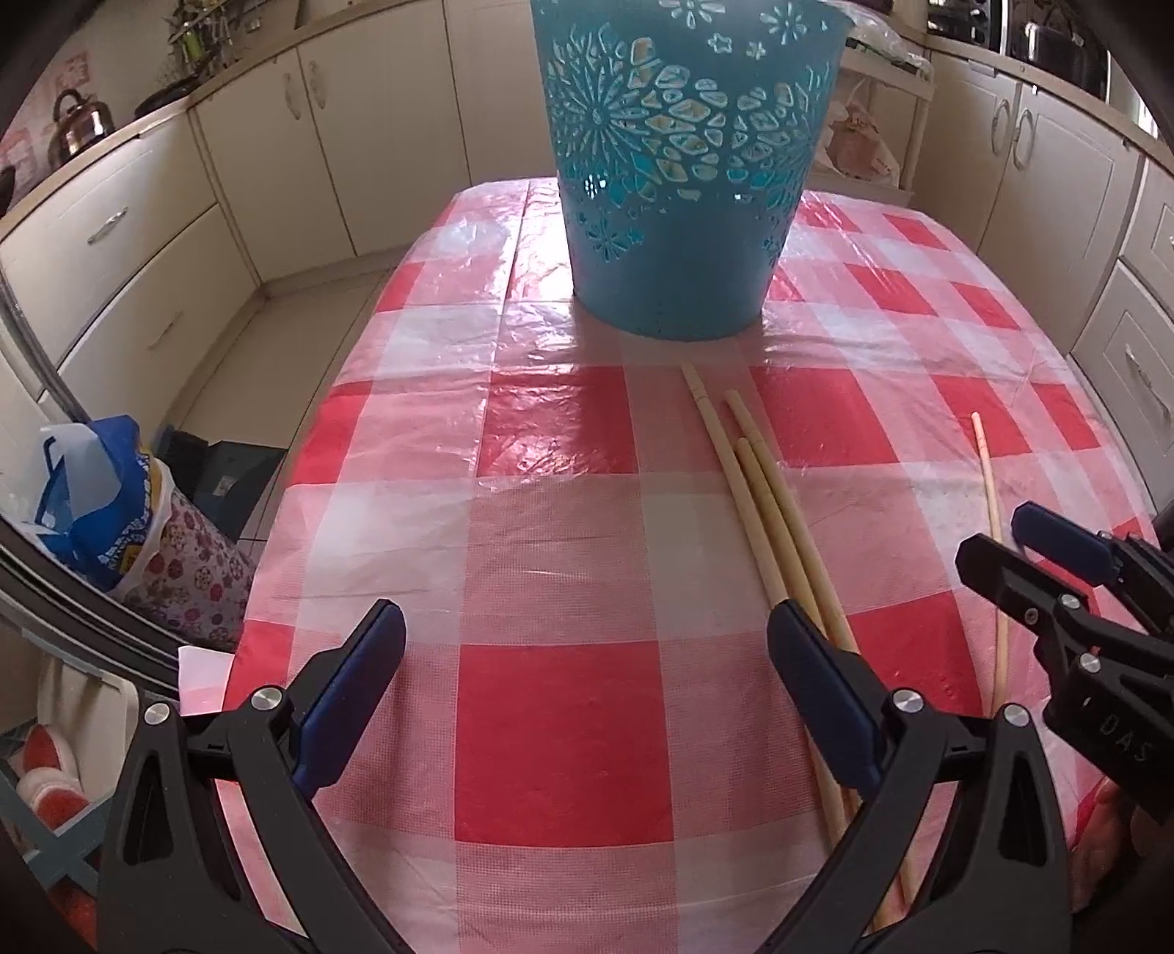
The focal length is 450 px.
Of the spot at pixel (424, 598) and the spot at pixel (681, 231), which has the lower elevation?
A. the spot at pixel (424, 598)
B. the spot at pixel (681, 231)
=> A
